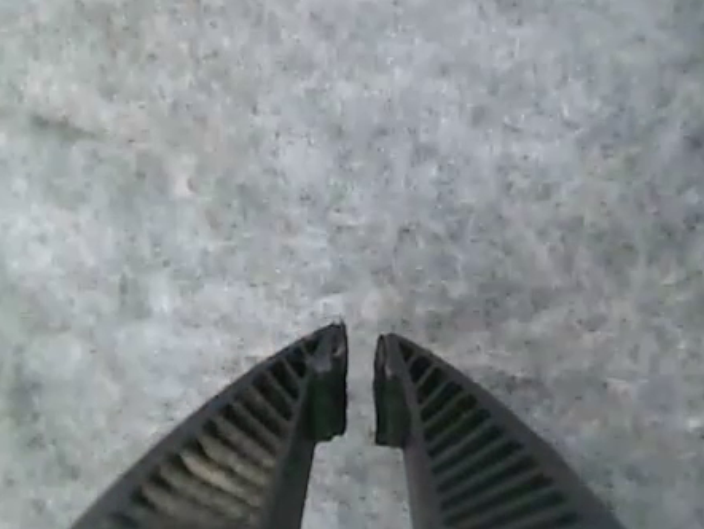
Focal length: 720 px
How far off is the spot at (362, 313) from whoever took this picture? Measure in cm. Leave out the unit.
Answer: 14.1
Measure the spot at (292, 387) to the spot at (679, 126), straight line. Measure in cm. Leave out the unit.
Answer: 9.0
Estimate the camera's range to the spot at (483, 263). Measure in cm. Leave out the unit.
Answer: 13.9
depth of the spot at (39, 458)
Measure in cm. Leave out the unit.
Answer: 14.9
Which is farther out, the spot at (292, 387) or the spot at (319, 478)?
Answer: spot at (319, 478)
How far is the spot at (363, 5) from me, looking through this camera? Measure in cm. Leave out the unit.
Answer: 14.5
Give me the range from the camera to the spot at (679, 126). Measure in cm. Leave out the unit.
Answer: 13.6
